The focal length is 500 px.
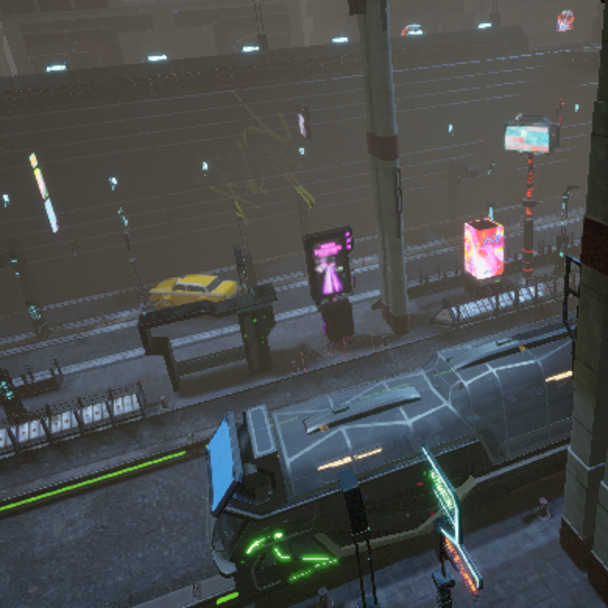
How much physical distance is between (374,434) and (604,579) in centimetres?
687

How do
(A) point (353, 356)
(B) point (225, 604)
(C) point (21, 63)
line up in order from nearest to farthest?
(B) point (225, 604) → (A) point (353, 356) → (C) point (21, 63)

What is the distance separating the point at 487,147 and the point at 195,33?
27.1 m

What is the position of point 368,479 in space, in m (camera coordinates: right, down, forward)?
(1.82, 4.52, 13.96)

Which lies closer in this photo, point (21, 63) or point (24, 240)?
point (24, 240)

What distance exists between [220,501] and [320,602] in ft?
14.4

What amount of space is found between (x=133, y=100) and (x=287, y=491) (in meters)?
25.8

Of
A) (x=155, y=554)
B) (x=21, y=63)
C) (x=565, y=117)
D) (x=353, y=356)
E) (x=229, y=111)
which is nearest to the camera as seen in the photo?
(x=155, y=554)

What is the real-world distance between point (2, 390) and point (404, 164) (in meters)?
27.6

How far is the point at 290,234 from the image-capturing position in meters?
36.7

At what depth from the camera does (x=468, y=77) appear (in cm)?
3384

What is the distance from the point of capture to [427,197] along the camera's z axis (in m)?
37.7

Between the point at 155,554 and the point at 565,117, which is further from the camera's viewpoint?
the point at 565,117

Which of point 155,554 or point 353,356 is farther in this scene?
point 353,356

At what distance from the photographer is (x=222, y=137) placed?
32.3m

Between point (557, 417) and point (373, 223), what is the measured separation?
76.4ft

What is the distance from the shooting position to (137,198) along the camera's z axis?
109 feet

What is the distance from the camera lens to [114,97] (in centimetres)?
3049

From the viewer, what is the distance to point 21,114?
98.1 ft

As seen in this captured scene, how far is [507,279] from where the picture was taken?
28836 mm

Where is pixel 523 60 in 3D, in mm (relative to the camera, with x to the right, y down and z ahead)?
(16686, -18619, 34100)

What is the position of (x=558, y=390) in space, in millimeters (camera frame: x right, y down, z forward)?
(8137, 2658, 15538)

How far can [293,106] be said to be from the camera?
32332mm
